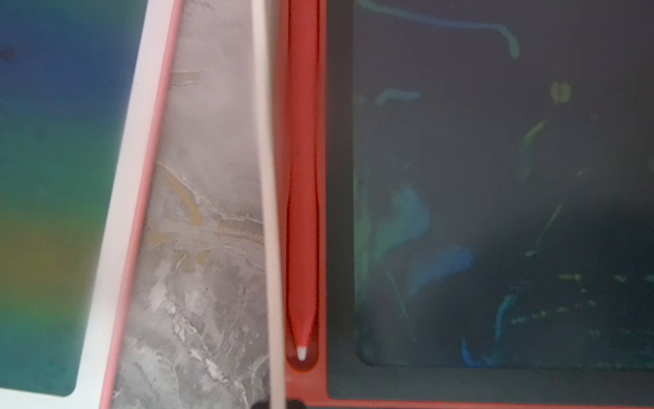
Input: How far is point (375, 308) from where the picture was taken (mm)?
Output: 141 millimetres
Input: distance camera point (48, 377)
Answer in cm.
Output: 13.3 centimetres
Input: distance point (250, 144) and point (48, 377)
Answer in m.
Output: 0.100 metres
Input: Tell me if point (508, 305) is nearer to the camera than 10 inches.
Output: yes
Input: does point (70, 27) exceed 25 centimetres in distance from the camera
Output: no
